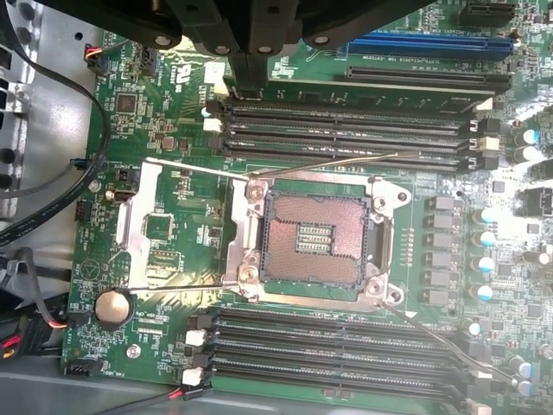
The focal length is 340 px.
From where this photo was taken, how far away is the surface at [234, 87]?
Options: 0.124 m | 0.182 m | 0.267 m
0.182 m

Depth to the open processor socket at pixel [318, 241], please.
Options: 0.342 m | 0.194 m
0.194 m

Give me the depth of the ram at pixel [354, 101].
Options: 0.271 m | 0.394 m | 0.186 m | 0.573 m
0.186 m

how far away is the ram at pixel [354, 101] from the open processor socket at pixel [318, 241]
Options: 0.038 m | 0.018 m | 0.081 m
0.081 m

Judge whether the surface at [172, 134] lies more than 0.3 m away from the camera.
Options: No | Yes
No

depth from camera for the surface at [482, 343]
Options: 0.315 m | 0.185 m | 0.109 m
0.185 m

